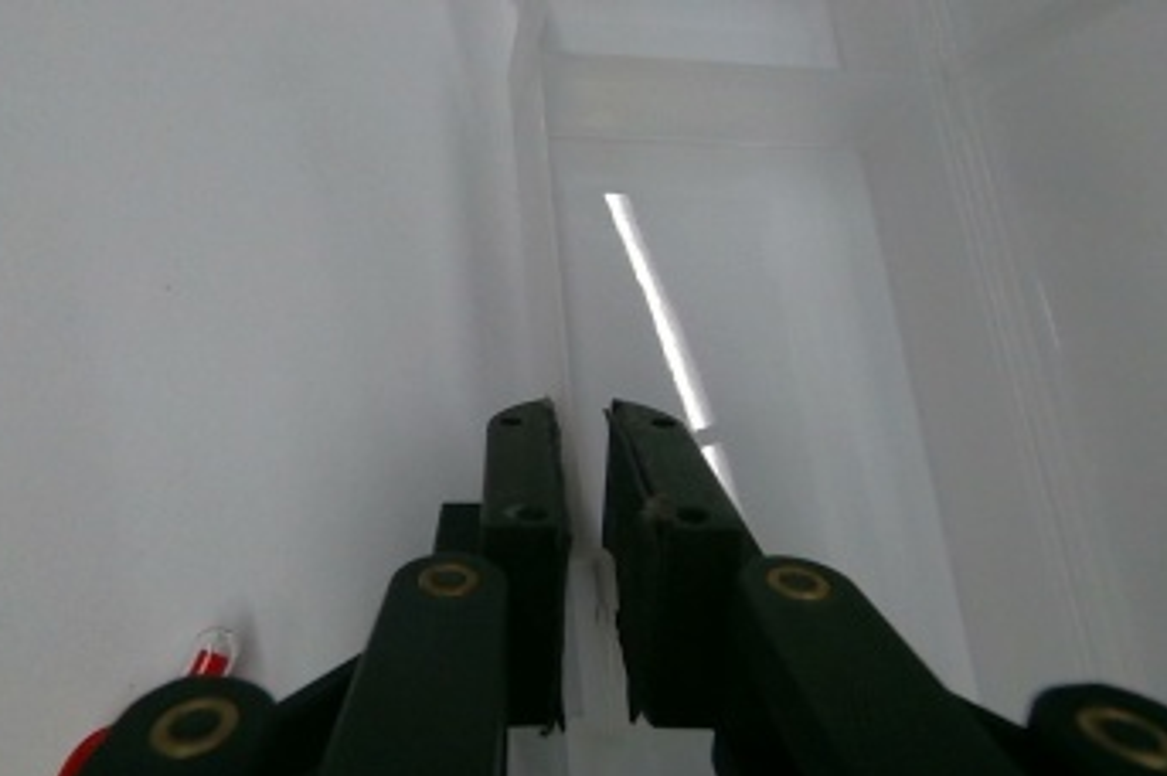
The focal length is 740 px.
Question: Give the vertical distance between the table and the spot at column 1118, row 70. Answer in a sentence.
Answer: Its height is 0.0 inches.

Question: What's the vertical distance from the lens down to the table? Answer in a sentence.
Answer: The camera is at 4.4 inches.

